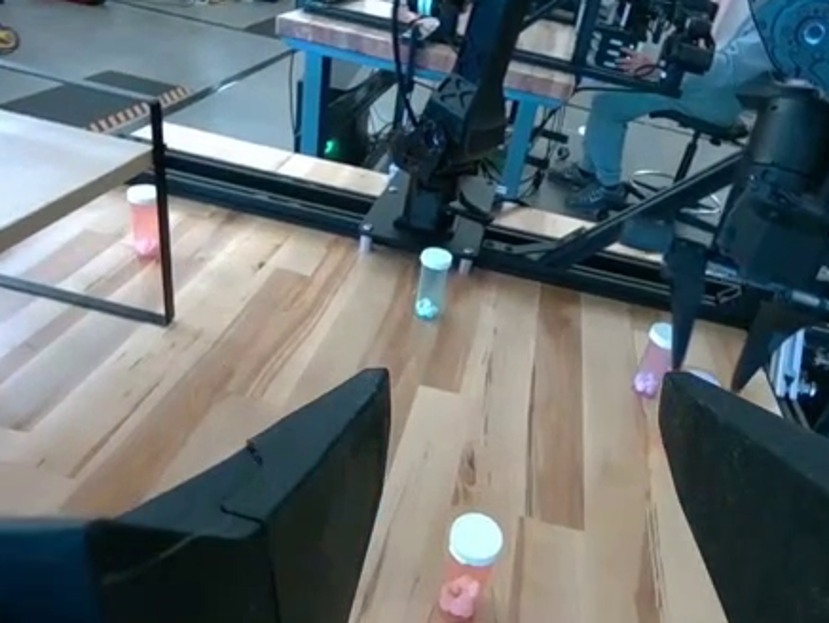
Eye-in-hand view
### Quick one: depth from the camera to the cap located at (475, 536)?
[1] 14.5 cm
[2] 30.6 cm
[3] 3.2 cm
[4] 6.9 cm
2

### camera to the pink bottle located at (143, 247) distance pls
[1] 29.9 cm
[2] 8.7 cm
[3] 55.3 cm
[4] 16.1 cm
3

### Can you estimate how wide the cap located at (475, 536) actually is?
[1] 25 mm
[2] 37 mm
1

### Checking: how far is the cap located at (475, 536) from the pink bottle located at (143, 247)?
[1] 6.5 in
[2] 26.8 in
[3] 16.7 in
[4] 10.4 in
3

